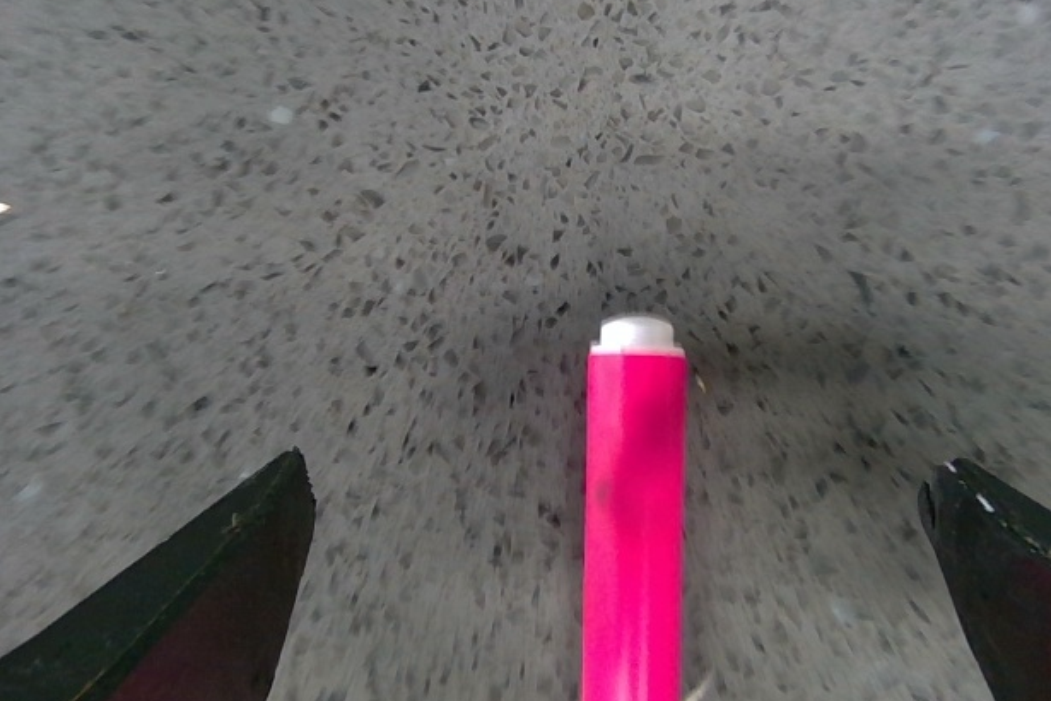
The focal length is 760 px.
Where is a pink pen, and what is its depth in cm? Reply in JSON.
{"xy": [634, 361], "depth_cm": 11.0}
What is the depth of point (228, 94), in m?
0.140
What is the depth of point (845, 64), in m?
0.134
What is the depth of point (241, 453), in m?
0.133
